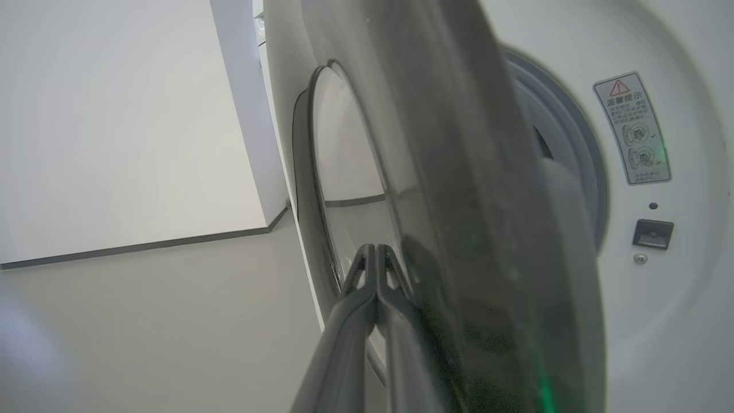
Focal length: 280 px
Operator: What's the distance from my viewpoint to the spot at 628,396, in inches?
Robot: Approximately 8.5 inches.
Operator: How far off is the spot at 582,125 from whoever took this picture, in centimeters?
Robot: Approximately 19.6 centimeters.
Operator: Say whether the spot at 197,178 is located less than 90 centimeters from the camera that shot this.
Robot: No.
